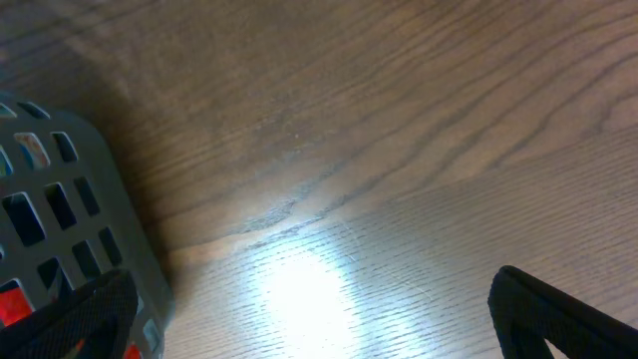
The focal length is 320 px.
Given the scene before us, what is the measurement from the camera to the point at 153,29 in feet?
0.743

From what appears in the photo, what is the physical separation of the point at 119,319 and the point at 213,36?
19.6cm

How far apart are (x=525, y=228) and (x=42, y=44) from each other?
0.380m

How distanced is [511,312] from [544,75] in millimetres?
197

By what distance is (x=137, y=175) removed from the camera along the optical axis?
252 millimetres

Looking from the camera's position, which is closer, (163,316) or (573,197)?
(573,197)

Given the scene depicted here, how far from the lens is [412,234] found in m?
0.245

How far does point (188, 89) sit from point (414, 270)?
0.714ft

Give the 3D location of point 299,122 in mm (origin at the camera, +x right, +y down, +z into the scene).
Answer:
(-12, -40, 233)

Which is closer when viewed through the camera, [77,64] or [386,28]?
[386,28]

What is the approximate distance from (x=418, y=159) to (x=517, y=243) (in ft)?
0.328

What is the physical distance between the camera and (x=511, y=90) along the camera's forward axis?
0.216 m

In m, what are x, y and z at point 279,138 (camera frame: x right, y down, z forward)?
(-0.027, -0.029, 0.236)

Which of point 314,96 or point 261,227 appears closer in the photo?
point 314,96

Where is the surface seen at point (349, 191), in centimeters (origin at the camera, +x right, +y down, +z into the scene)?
(2.5, 1.0, 24.1)

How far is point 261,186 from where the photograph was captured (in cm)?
24.6

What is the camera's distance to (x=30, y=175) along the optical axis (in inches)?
6.58

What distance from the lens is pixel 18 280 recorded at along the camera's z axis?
14.8 centimetres

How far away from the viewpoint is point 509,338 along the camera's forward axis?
3.22 inches

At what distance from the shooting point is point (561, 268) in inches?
9.49

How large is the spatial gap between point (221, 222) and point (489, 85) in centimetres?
21.9
